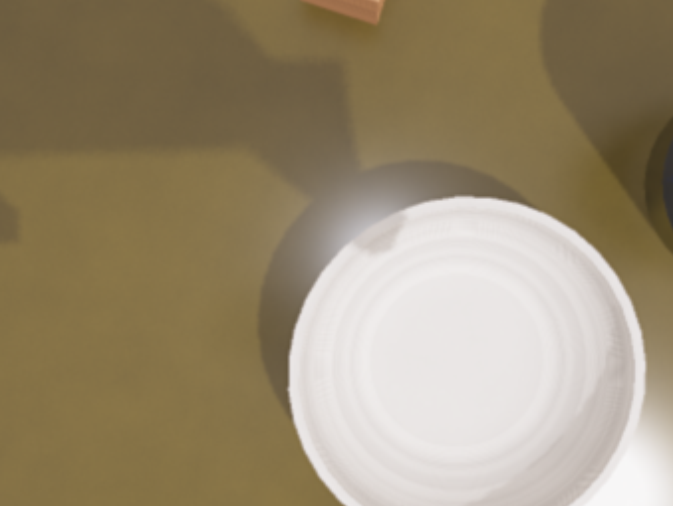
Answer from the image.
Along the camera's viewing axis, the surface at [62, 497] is twenty-five centimetres out.
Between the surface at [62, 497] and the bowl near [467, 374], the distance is fifteen centimetres.
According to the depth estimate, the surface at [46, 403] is twenty-five centimetres from the camera.
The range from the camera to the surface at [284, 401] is twenty-five centimetres.
